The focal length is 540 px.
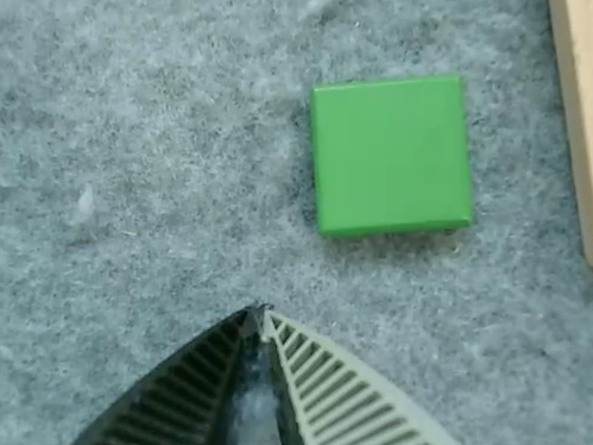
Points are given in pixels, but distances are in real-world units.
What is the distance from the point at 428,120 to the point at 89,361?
101 millimetres

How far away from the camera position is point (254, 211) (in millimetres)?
134

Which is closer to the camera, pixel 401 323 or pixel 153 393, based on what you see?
pixel 153 393

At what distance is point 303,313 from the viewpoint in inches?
5.14

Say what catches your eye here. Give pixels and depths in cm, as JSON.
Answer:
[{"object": "green square", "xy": [392, 156], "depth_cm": 12.3}]

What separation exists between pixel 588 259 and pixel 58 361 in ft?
0.427

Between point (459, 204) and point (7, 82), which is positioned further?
point (7, 82)

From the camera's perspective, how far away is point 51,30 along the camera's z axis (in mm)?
144

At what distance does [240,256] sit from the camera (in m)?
0.133

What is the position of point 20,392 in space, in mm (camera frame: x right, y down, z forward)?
(-71, 43, 136)

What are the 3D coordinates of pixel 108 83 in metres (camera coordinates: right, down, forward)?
(-0.049, -0.036, 0.141)

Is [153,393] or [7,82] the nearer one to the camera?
[153,393]

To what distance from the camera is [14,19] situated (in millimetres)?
145

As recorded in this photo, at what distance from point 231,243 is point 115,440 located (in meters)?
0.059

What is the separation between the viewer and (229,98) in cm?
13.7

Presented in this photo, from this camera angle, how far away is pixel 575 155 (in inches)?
4.84

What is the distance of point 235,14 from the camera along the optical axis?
0.456 feet

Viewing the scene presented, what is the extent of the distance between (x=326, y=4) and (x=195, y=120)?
44 millimetres
